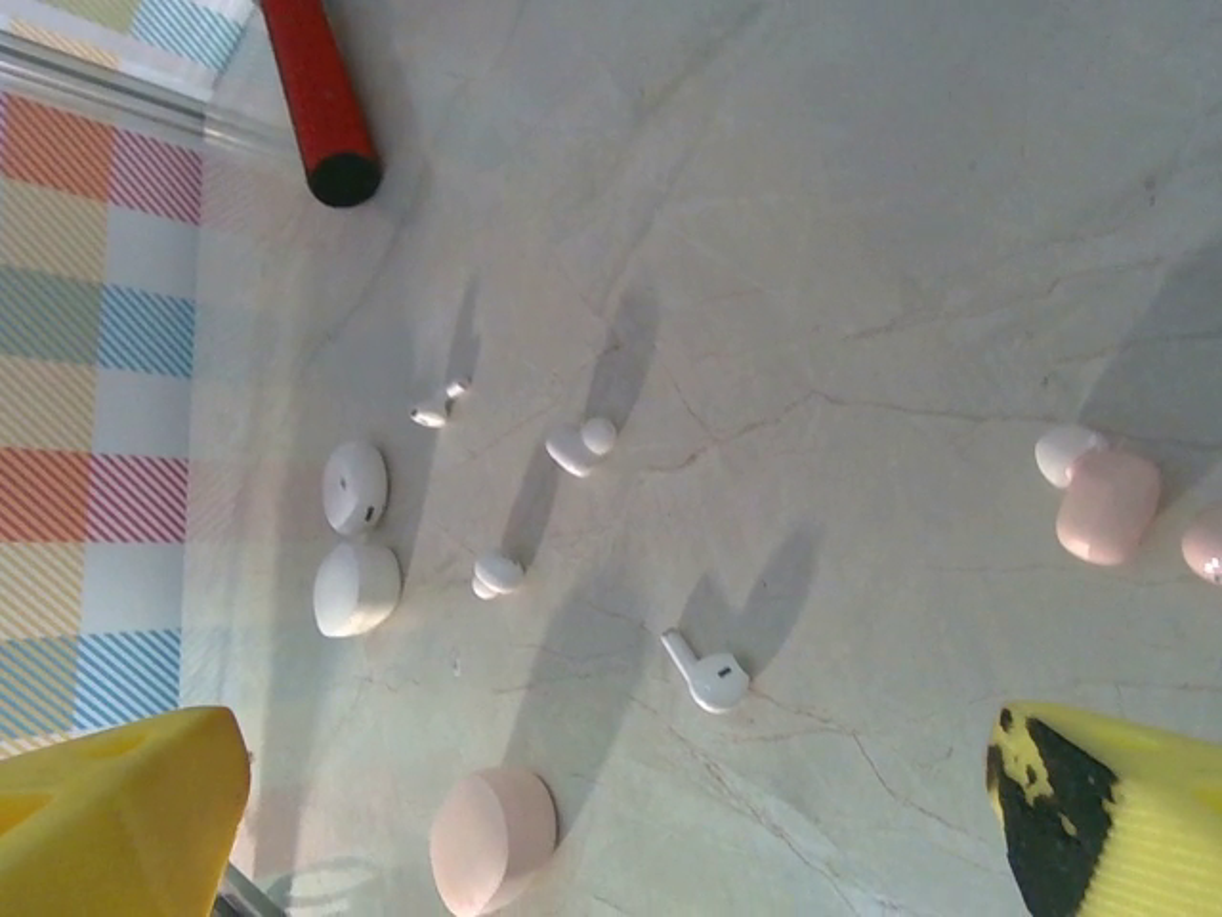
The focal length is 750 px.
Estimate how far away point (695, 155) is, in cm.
23.8
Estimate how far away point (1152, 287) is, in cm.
14.4
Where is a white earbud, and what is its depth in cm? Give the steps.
Position in the image: (430, 411)
Endpoints: (419, 423), (469, 389)
Span in pixels = sqrt((469 - 419)**2 + (423 - 389)**2) = 60 px
Physical span ~ 2.8 cm
Distance from the camera = focal length * physical span / span in pixels = 750 * 2.8 / 60 = 35.0 cm
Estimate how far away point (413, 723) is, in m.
0.352
